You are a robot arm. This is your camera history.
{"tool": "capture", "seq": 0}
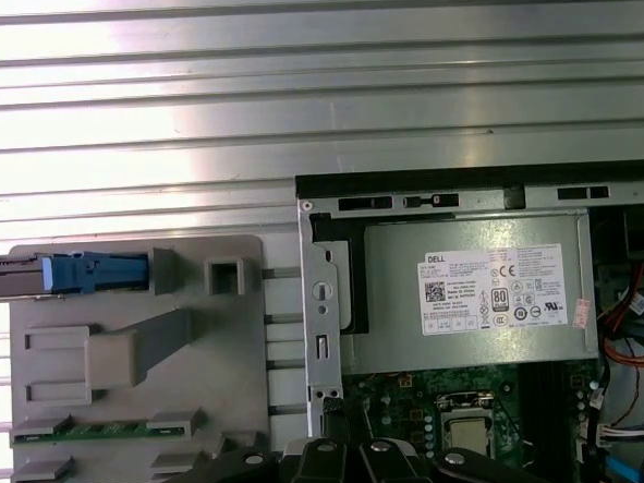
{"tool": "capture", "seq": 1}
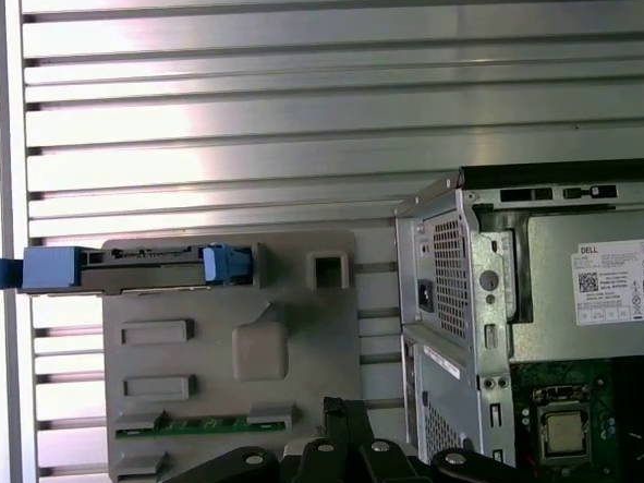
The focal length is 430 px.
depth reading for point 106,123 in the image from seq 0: 38.2 cm.
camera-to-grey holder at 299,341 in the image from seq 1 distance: 37.0 cm.
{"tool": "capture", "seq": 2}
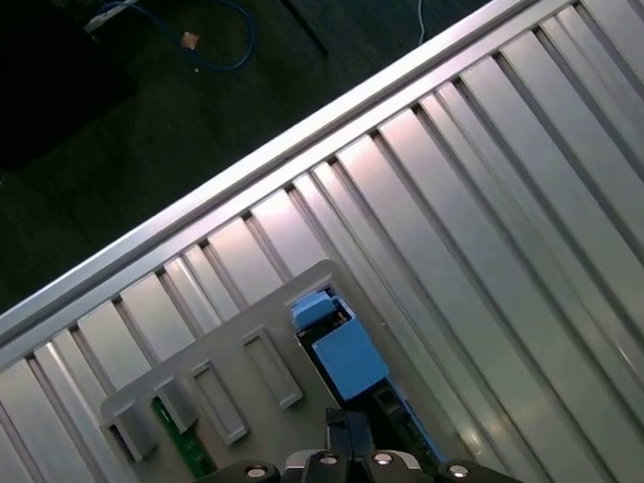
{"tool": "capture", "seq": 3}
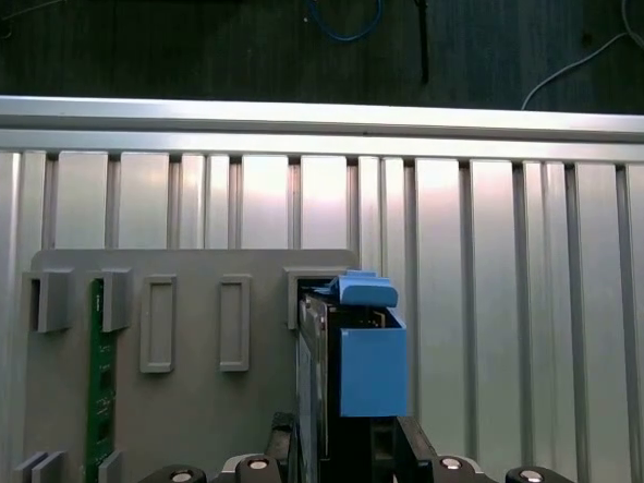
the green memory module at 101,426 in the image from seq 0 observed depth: 35.3 cm.
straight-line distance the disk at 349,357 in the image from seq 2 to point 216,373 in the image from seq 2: 17.4 cm.
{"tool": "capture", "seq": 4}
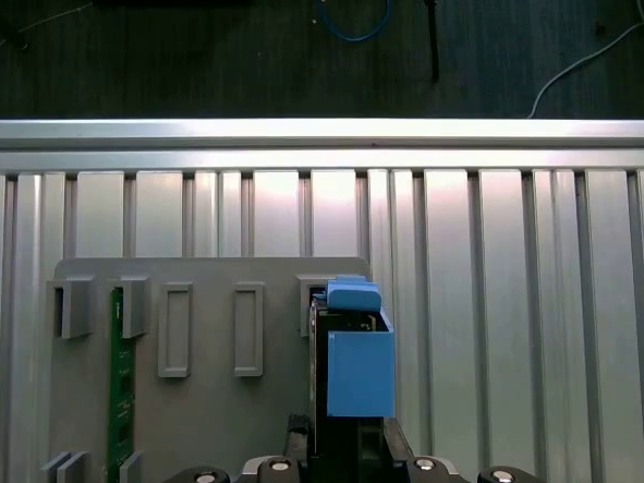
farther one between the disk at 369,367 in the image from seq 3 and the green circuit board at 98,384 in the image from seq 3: The green circuit board.
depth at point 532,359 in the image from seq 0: 22.3 cm.
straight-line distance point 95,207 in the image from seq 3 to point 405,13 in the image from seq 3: 118.0 cm.
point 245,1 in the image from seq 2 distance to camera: 123.9 cm.
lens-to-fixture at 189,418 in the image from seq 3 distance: 26.4 cm.
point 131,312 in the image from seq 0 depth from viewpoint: 36.8 cm.
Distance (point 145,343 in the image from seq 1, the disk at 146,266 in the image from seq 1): 17.0 cm.
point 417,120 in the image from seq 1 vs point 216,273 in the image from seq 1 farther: Point 417,120 in the image from seq 1.
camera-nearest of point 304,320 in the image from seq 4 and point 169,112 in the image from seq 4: Point 304,320 in the image from seq 4.
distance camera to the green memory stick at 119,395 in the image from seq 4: 25.5 cm.
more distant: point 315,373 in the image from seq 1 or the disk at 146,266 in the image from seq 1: Point 315,373 in the image from seq 1.
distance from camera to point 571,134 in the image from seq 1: 39.2 cm.
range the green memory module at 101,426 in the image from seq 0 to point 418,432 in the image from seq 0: 26.4 cm.
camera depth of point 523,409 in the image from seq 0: 36.0 cm.
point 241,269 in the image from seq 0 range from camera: 33.4 cm.
